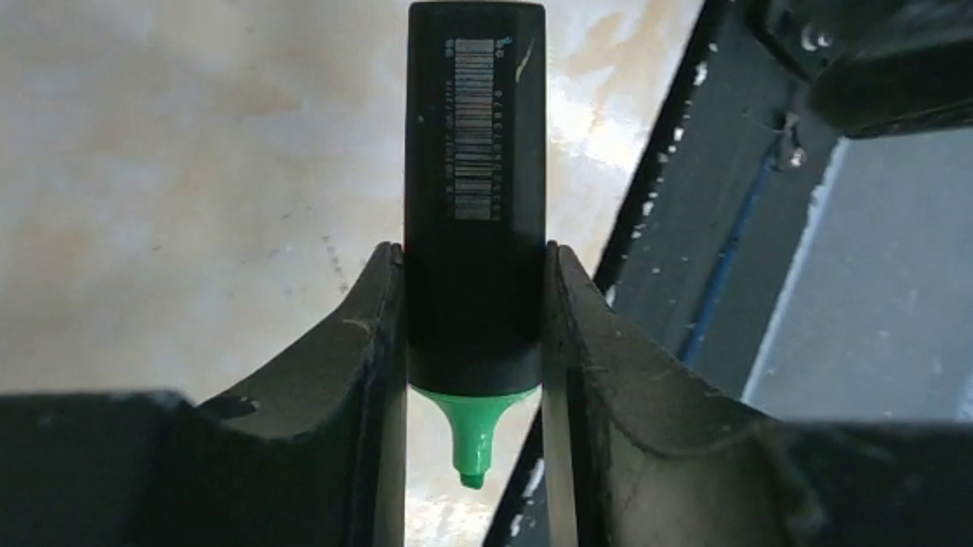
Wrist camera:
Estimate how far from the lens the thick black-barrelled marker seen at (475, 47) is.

128 millimetres

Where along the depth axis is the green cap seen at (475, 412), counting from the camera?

144 millimetres

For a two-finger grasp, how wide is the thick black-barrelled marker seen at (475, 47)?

25 millimetres

